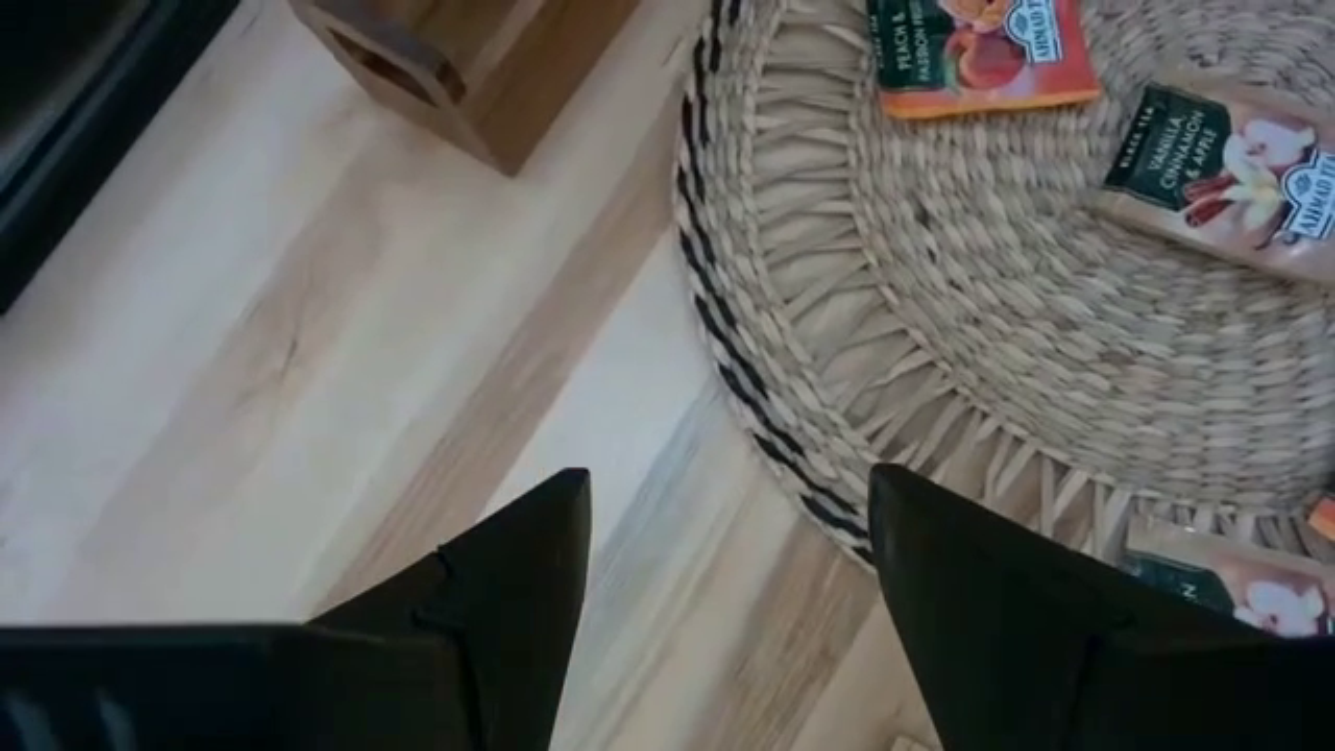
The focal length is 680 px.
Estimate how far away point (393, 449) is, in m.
0.249
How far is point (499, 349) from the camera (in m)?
0.252
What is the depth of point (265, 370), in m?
0.260
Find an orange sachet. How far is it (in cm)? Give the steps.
Pixel: (975, 55)
Edges: (877, 59), (1087, 59)
Size in pixels = 1087 - 877 = 210 px
Physical size ≈ 7.3 cm
Distance = focal length * physical size / size in pixels = 680 * 7.3 / 210 = 23.6 cm
